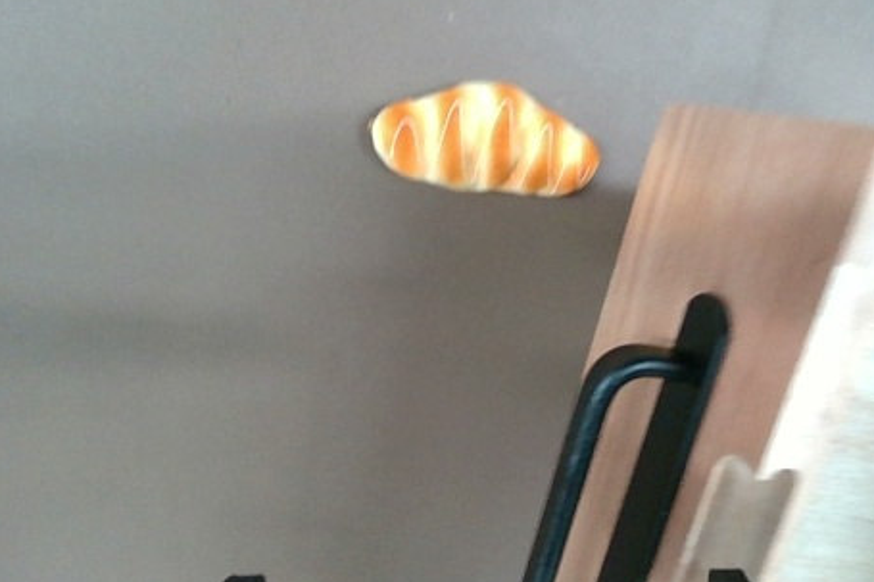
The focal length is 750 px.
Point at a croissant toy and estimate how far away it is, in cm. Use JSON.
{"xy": [475, 135], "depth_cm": 41.9}
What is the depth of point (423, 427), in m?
0.504
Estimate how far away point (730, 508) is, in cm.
20.8
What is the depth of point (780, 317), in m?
0.192
